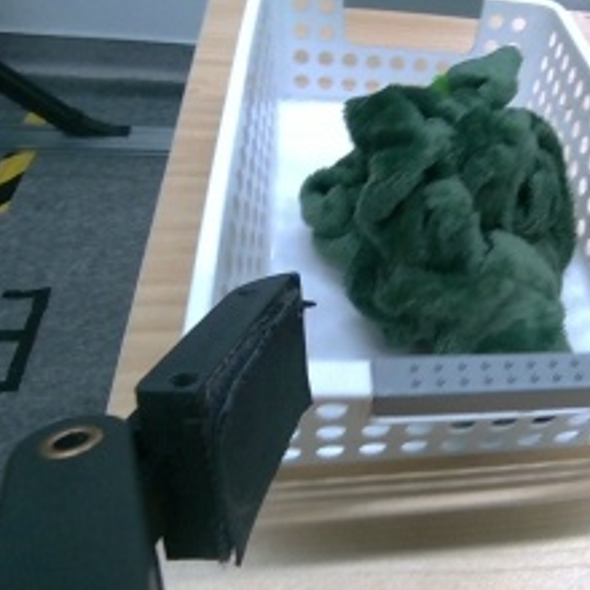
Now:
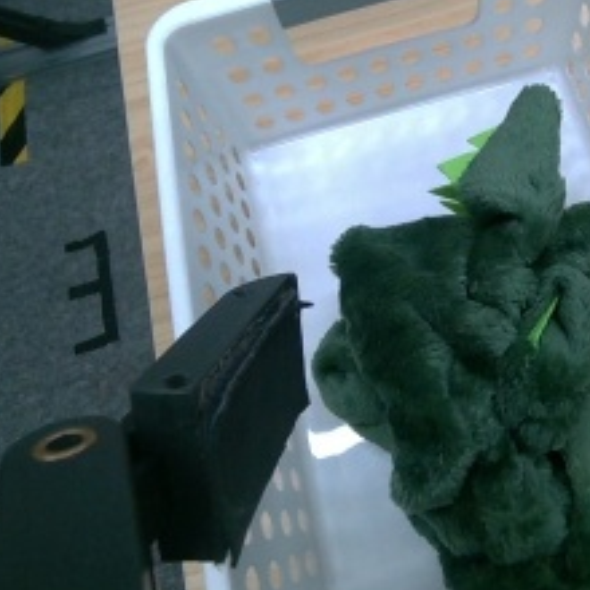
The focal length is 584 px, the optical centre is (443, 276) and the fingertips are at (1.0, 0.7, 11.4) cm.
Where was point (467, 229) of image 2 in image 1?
[446, 90]
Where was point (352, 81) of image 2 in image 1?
[374, 69]
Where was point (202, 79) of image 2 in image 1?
[276, 23]
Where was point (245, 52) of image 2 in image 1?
[312, 13]
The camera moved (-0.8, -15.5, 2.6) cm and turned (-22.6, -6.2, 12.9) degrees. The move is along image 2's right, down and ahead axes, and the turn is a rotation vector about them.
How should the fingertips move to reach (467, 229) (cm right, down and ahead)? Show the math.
Same point in image 1: (446, 90)
Lens distortion: small
Without the rotation = (446, 90) rotated by (22.6, 6.2, -12.9) degrees = (436, -220)
Disparity in y = -220 - 229 = -449 px
Pixels from centre = -220 - 276 = -496 px
Depth = (focal length × move down - pixels from centre × move ahead) / disparity = (584 × (-15.5) - (-496) × 2.6) / (-449) = (-9052 - (-1289.6)) / (-449) = -7762.4 / (-449) = 17.3 cm
Right of the camera = (x - centre x) × depth / focal length = (467 - 443) × 17.3 / 584 = 0.7 cm
Down from the camera = (y - centre y) × depth / focal length = (229 - 276) × 17.3 / 584 = -1.4 cm
From the fingertips = (right, down, depth) - fingertips = (0.7, -1.4, 17.3) - (1.0, 0.7, 11.4) = (-0.3, -2.1, 5.9) cm
Would the fingertips close on that exact spot? no
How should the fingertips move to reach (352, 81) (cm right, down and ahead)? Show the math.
Same point in image 1: (374, 69)
Lens distortion: small
Without the rotation = (374, 69) rotated by (22.6, 6.2, -12.9) degrees = (343, -223)
Disparity in y = -223 - 81 = -304 px
Pixels from centre = -223 - 276 = -499 px
Depth = (focal length × move down - pixels from centre × move ahead) / disparity = (584 × (-15.5) - (-499) × 2.6) / (-304) = (-9052 - (-1297.4)) / (-304) = -7754.6 / (-304) = 25.5 cm
Right of the camera = (x - centre x) × depth / focal length = (352 - 443) × 25.5 / 584 = -4.0 cm
Down from the camera = (y - centre y) × depth / focal length = (81 - 276) × 25.5 / 584 = -8.5 cm
From the fingertips = (right, down, depth) - fingertips = (-4.0, -8.5, 25.5) - (1.0, 0.7, 11.4) = (-5.0, -9.2, 14.1) cm
Would the fingertips close on that exact spot? no
